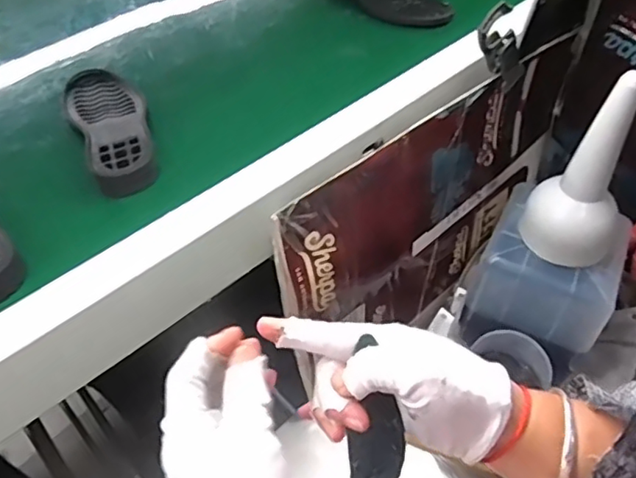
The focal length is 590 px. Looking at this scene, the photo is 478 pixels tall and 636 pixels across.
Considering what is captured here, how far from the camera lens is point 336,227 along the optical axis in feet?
1.824

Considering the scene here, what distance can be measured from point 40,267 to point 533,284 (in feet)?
1.522

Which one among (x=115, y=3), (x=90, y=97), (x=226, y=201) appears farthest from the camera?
(x=115, y=3)

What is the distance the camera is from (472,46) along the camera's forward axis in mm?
568

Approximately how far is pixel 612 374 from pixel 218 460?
539 mm

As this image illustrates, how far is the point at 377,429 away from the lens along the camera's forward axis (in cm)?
37.2

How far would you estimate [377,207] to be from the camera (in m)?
0.603

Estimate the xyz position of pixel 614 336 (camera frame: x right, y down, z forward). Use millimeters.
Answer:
(358, 117, 716)

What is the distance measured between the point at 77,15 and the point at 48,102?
197 mm

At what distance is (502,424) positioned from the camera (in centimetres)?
32.8

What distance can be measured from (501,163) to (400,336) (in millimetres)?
460

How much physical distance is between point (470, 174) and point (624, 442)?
0.419 metres

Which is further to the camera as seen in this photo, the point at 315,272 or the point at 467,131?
the point at 467,131

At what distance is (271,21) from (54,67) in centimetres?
26.5

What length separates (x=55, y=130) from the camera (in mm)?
573

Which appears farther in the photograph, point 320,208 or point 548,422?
point 320,208

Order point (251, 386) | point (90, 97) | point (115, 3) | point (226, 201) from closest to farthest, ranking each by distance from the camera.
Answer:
point (251, 386)
point (226, 201)
point (90, 97)
point (115, 3)

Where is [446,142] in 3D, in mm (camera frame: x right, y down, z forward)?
(138, -104, 626)

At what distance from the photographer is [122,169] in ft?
1.641

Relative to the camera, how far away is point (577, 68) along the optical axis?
2.319ft

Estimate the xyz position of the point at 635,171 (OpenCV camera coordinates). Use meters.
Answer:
(0.375, -0.080, 0.692)

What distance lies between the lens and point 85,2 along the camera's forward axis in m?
0.774

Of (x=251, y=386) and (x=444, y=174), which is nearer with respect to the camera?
(x=251, y=386)
